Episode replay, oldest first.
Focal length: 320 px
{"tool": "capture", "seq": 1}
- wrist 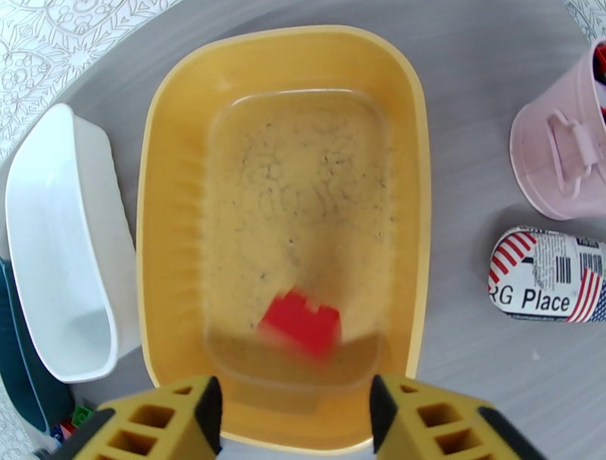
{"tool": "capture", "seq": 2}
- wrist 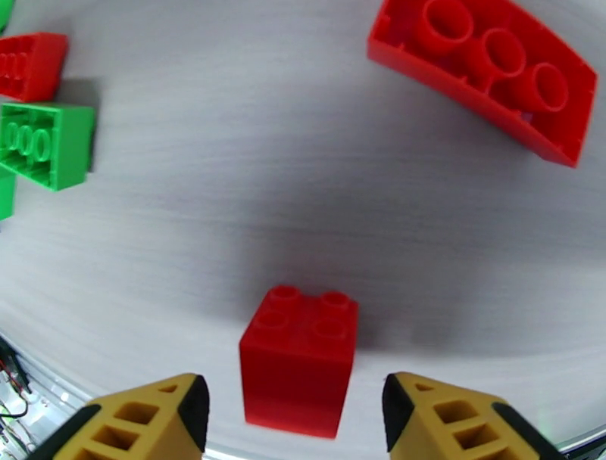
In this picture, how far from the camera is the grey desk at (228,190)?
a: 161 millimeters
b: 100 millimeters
b
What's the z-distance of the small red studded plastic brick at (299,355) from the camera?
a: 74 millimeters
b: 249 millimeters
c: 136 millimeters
a
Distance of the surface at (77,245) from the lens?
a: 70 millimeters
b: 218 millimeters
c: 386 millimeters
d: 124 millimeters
d
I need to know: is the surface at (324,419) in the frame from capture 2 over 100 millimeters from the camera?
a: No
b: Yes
a
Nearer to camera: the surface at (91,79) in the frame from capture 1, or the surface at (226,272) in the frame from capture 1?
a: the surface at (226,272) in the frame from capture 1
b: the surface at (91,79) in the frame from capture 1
a
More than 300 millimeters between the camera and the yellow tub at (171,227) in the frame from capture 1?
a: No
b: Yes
a
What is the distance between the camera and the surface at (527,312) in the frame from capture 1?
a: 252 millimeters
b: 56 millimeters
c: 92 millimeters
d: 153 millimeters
d
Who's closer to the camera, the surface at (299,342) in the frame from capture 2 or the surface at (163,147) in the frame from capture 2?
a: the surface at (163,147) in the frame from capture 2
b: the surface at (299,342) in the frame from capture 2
b
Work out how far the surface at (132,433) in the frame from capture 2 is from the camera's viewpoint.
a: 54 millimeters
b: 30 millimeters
a
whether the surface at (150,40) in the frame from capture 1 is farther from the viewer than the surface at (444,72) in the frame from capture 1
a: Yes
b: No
a
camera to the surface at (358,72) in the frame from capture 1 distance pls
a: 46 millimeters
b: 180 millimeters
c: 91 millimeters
b
